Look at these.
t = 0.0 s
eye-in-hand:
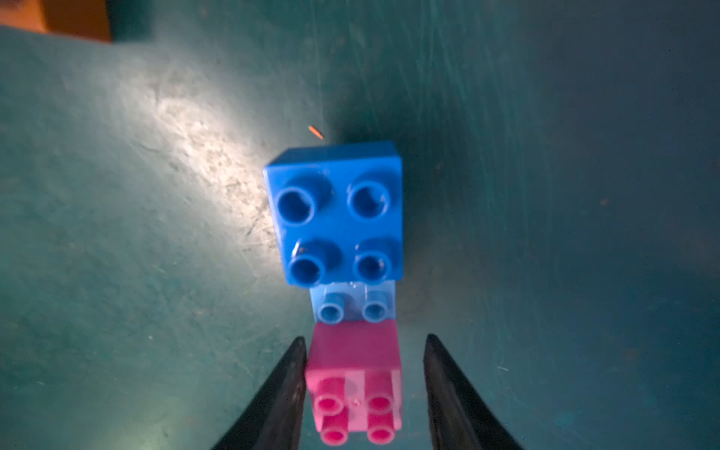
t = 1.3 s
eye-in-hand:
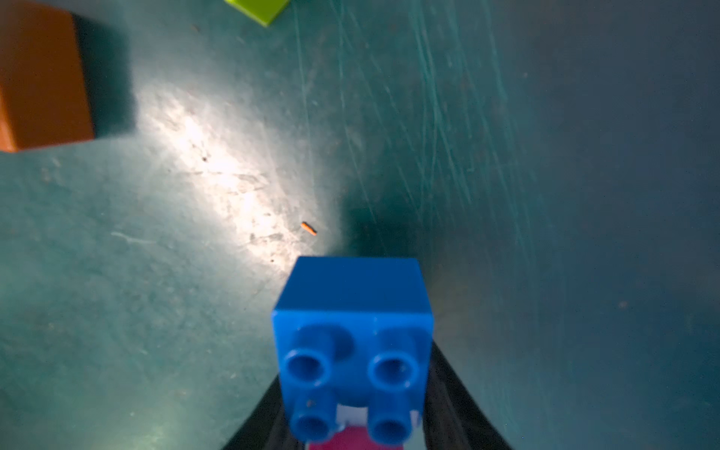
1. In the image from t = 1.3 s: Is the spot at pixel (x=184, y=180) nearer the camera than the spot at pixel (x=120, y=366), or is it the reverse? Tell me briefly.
Looks like the spot at pixel (x=184, y=180).
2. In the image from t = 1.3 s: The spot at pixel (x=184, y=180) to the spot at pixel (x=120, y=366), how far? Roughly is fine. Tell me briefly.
9 cm or so.
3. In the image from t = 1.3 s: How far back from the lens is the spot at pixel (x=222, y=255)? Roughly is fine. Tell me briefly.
Roughly 9 cm.
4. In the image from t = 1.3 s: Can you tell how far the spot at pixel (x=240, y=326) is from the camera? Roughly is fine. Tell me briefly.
I'd estimate 10 cm.
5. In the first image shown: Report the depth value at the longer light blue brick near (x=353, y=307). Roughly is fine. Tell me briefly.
Roughly 9 cm from the viewpoint.
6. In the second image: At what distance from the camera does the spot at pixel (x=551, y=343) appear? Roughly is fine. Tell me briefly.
Roughly 10 cm.
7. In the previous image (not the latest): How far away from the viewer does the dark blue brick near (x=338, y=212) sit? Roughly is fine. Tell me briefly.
Around 7 cm.
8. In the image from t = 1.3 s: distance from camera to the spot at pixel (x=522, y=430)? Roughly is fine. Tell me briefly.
Depth: 12 cm.
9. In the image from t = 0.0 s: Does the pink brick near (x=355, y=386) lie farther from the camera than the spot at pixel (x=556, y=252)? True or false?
false
